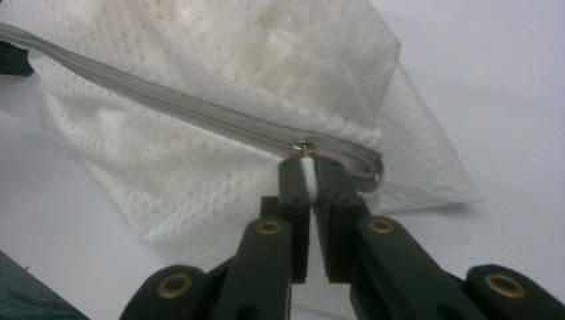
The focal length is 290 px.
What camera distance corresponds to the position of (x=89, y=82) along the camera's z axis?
132 millimetres

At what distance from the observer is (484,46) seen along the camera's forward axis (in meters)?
0.215

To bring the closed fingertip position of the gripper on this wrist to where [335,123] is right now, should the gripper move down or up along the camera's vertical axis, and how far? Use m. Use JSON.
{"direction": "up", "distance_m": 0.019}

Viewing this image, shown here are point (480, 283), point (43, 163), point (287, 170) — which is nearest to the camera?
point (480, 283)

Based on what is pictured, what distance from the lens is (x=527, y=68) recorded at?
0.204 m

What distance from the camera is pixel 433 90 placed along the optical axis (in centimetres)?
21.3

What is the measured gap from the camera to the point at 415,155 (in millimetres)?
171

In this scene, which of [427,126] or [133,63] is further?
[427,126]

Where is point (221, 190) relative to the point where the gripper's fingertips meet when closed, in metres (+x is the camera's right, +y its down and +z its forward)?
(-0.036, 0.007, 0.020)

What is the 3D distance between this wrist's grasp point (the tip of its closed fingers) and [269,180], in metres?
0.016

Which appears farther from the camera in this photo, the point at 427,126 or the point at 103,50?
the point at 427,126

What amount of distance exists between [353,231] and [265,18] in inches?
3.13

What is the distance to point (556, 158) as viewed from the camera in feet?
0.597

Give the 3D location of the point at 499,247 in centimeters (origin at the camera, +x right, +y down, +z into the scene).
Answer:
(13.0, 5.3, 17.3)

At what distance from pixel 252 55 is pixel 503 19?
22.1cm

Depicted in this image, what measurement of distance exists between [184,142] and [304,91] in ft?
0.195

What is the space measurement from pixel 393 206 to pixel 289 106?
115mm

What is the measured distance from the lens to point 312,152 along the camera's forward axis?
0.104 meters

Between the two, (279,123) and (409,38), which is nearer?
(279,123)

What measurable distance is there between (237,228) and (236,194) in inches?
0.90

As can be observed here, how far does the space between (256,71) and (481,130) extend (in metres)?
0.175

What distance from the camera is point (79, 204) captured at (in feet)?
0.792

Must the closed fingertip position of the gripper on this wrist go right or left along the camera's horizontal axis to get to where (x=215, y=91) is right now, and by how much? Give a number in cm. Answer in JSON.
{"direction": "left", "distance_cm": 3.3}

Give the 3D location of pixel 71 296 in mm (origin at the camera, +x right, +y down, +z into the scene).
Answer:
(-160, 104, 218)

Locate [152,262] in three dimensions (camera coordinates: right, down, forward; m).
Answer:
(-0.097, 0.076, 0.215)

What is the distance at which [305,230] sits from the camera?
7.6cm

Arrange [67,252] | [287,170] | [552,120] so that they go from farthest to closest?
[67,252] → [552,120] → [287,170]
